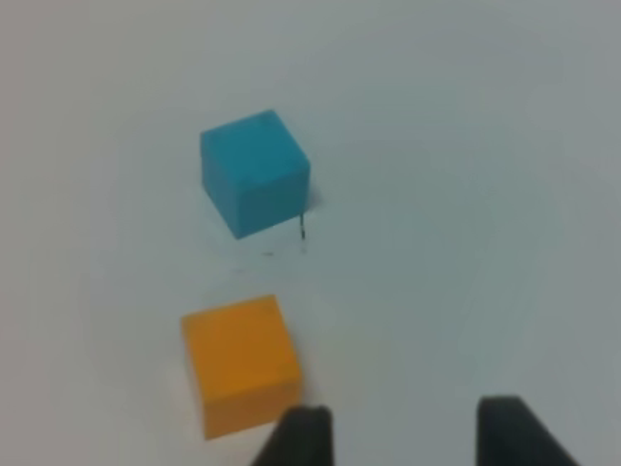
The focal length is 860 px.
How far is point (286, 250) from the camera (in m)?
0.434
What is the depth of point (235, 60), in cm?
51.7
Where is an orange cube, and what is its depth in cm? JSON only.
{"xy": [242, 360], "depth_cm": 35.3}
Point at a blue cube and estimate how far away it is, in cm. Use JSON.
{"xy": [253, 170], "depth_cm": 41.1}
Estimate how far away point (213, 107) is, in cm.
49.1
